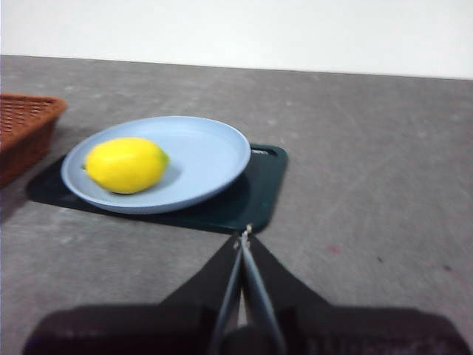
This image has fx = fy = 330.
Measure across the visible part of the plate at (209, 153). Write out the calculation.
Physical size ≈ 19.4 cm
Edge pixels: (62, 178), (249, 151)
Apparent size = √((249 - 62)² + (178 - 151)²) = 189 px
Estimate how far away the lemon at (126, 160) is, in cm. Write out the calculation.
Physical size ≈ 5.6 cm
Edge pixels: (126, 137), (126, 193)
Apparent size = 193 - 137 = 56 px
Depth = focal length × physical size / apparent size = 330 × 5.6 / 56 = 33.0 cm
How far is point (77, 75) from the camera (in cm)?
72.2
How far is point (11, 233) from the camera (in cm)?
31.4
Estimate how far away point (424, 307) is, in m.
0.24
